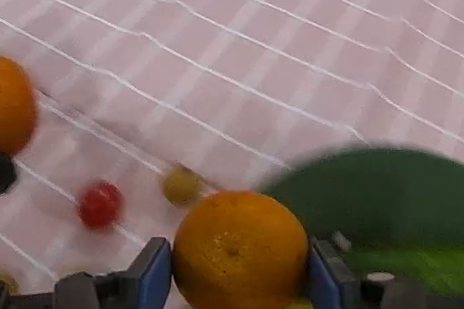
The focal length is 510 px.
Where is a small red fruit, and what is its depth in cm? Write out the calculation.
Pixel: (101, 205)
Edge pixels: (82, 223), (117, 188)
Apparent size = √((117 - 82)² + (223 - 188)²) = 49 px
Actual size ≈ 2.9 cm
Depth = focal length × actual size / apparent size = 510 × 2.9 / 49 = 30.2 cm
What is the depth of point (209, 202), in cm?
15.5
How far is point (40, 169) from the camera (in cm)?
31.7
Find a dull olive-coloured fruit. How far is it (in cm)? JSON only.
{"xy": [181, 185], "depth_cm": 30.2}
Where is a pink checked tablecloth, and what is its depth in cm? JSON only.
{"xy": [249, 13], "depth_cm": 42.2}
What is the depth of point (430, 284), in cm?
23.1
